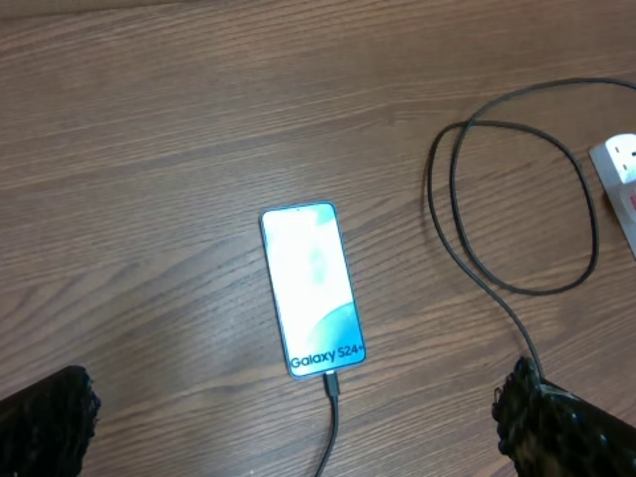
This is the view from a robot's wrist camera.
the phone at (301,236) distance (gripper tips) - 12.6 inches
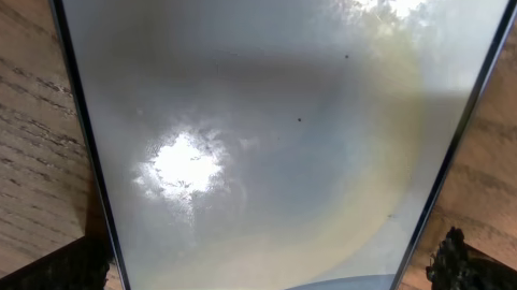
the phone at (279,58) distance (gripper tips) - 2.2 inches
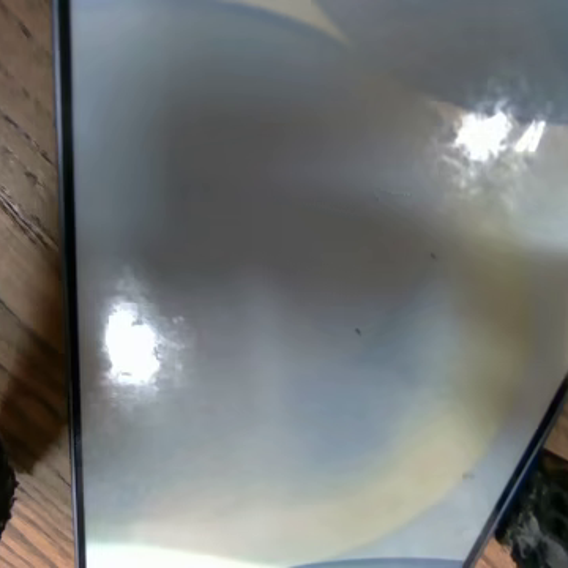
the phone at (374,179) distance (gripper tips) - 2.2 inches
